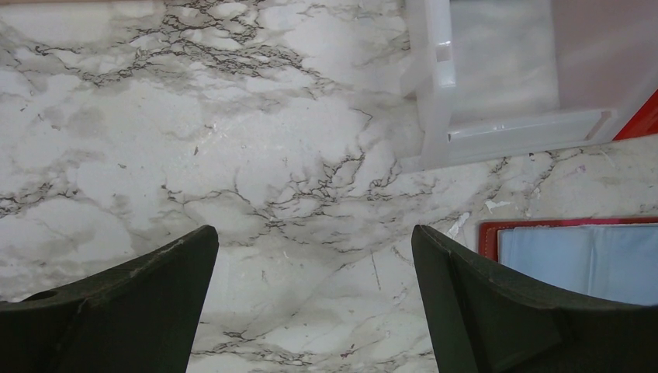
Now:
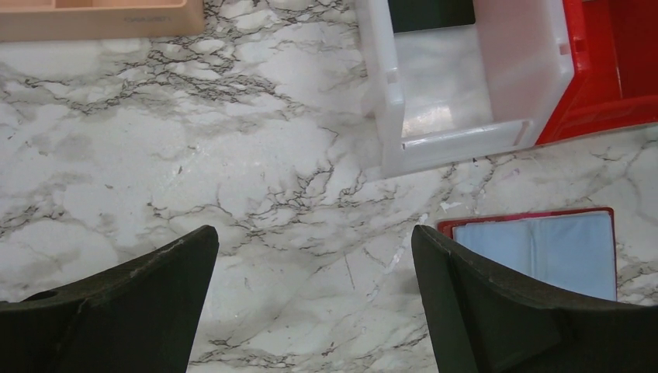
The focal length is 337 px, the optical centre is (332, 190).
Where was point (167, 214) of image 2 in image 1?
[181, 198]
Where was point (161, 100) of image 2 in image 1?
[176, 72]
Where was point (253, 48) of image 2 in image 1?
[279, 13]
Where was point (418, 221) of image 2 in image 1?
[458, 221]
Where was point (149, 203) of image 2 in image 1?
[163, 185]
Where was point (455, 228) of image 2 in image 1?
[500, 232]
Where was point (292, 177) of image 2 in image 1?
[317, 164]
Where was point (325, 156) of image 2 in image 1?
[356, 142]
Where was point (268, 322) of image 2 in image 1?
[285, 318]
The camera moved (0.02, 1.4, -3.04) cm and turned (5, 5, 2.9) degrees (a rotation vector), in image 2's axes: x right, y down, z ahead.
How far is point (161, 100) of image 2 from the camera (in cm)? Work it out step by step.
Same point in image 1: (176, 72)
Lens distortion: small
Corrected for the turn = (176, 72) rotated by (-5, -5, -2.9) degrees = (138, 108)
Disparity in x = 138 − 161 = -23 px
Pixels from centre = 138 − 332 = -194 px
Depth = (focal length × move right − pixels from centre × move ahead) / disparity = (337 × 0.02 − (-194) × (-3.04)) / (-23) = (6.74 − 589.76) / (-23) = -583.02 / (-23) = 25.3 cm
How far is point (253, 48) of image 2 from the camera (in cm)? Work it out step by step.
Same point in image 1: (279, 13)
Lens distortion: small
Corrected for the turn = (279, 13) rotated by (-5, -5, -2.9) degrees = (243, 50)
Disparity in x = 243 − 253 = -10 px
Pixels from centre = 243 − 332 = -89 px
Depth = (focal length × move right − pixels from centre × move ahead) / disparity = (337 × 0.02 − (-89) × (-3.04)) / (-10) = (6.74 − 270.56) / (-10) = -263.82 / (-10) = 26.4 cm
